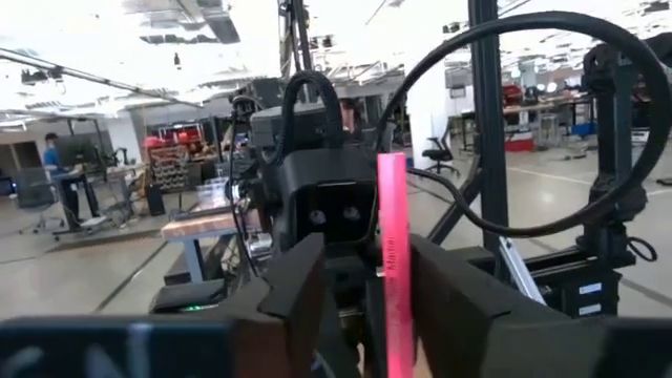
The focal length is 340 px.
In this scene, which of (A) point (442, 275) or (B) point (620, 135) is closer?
(A) point (442, 275)

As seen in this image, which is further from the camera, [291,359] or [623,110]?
[623,110]

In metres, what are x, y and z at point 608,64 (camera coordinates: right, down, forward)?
(0.438, -0.207, 0.546)

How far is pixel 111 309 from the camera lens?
2558mm

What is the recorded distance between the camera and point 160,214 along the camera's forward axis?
510.1 centimetres

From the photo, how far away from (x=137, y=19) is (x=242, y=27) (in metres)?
1.258

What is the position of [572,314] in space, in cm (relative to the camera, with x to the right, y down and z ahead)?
(44.1, 23.0, 63.3)

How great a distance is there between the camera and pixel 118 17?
406.8 centimetres

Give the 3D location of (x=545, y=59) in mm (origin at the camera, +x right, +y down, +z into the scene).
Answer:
(3178, -2034, 5167)

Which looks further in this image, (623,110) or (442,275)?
(623,110)

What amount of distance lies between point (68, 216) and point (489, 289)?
19.146 ft

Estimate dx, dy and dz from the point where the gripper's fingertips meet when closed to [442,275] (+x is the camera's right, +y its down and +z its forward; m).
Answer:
(0.013, 0.000, -0.034)

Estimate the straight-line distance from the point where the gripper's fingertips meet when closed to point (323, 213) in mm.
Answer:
68

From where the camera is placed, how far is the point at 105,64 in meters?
4.646

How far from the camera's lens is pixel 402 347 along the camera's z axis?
3.89 inches

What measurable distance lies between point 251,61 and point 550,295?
5184 millimetres

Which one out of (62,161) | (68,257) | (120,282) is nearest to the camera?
(120,282)

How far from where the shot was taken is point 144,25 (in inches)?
168.44

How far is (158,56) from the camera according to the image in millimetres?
4755

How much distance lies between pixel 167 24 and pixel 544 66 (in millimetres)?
5460

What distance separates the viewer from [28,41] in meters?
4.055

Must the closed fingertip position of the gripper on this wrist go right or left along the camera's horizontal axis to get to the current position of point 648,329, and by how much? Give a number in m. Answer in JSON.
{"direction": "right", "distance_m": 0.022}

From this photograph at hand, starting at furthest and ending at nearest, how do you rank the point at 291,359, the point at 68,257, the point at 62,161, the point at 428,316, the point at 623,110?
the point at 62,161
the point at 68,257
the point at 623,110
the point at 428,316
the point at 291,359

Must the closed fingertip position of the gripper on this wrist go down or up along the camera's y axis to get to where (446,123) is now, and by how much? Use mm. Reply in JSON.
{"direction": "up", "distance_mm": 978}

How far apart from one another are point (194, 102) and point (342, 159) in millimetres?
5598

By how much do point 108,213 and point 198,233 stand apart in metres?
4.326

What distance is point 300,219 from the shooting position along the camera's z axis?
172mm
